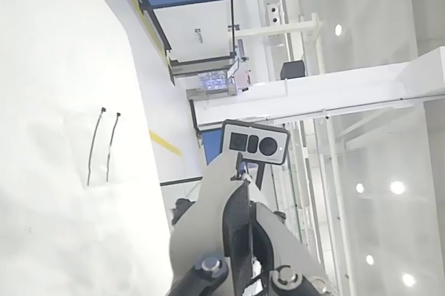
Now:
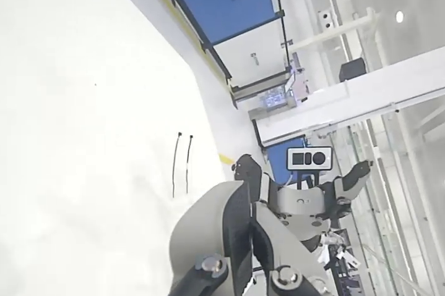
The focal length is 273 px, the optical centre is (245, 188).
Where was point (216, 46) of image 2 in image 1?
[156, 10]
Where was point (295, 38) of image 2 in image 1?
[242, 24]
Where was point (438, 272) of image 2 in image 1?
[342, 265]
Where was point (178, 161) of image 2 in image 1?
[98, 143]
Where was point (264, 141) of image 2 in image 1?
[200, 125]
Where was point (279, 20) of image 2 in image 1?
[228, 1]
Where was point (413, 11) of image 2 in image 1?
[350, 27]
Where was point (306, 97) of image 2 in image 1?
[246, 87]
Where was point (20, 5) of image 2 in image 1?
out of view
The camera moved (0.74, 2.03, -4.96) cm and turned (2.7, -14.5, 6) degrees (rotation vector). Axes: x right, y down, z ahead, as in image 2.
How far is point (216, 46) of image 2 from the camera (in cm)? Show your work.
Same point in image 1: (156, 10)
Lens distortion: small
Without the rotation = (156, 10) rotated by (-2.7, 14.5, -6) degrees = (214, 43)
Parallax in y = 43 - 46 = -3 px, too small to triangulate
Estimated depth ~ 235.2 cm
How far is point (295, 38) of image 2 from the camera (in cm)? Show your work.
Same point in image 1: (242, 24)
Lens distortion: small
Without the rotation = (242, 24) rotated by (-2.7, 14.5, -6) degrees = (295, 35)
Parallax in y = 35 - 38 = -3 px, too small to triangulate
Estimated depth ~ 406.3 cm
